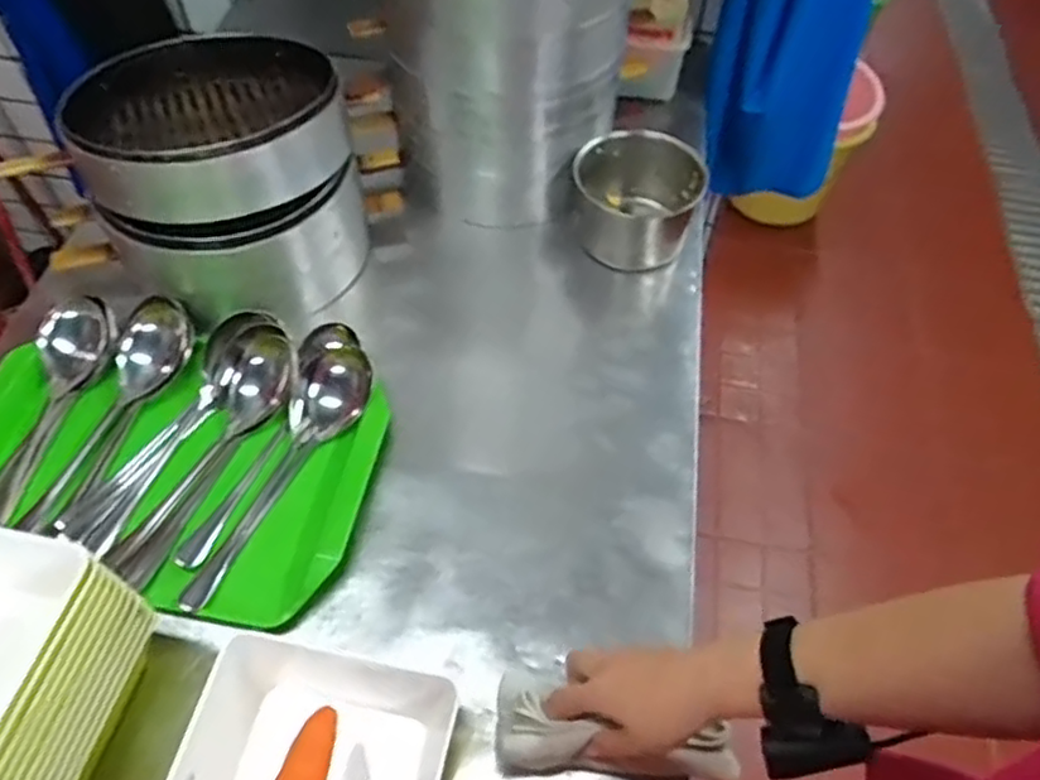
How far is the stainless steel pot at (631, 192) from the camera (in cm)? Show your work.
Endpoints: (639, 130), (639, 272)
Physical span ≈ 17.2 cm
Span in the image = 272 - 130 = 142 px
Focal length ≈ 760 px
Depth = focal length × physical span / span in the image = 760 × 17.2 / 142 = 92.1 cm
